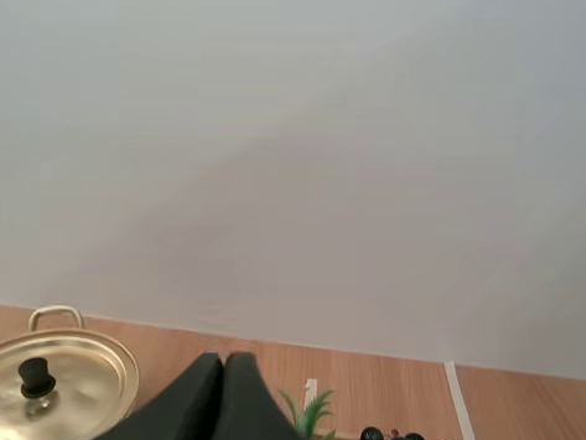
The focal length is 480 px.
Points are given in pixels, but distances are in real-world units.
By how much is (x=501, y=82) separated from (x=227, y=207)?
0.295 meters

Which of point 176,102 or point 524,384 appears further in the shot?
point 524,384

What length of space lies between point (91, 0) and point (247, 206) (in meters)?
0.247

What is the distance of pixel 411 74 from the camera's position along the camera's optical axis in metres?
0.450

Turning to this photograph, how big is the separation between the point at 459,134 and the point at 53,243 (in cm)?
47.4

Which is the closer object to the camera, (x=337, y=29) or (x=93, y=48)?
(x=337, y=29)

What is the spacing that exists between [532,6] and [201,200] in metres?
0.360

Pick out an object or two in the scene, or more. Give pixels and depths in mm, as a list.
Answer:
- lid (27, 394): 386 mm

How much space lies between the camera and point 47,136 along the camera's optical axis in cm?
51.4

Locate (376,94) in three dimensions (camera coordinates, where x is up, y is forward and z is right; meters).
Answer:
(0.118, 0.461, 0.078)

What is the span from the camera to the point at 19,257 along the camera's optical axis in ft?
1.924

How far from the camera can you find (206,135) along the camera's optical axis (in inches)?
19.48

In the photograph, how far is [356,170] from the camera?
494 millimetres

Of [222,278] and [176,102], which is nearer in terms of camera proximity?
[176,102]

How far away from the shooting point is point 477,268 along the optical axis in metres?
0.525

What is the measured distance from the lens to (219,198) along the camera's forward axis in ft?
1.717

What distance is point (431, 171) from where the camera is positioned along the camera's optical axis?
48.6cm

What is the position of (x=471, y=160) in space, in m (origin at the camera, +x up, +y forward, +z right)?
(0.058, 0.478, 0.175)
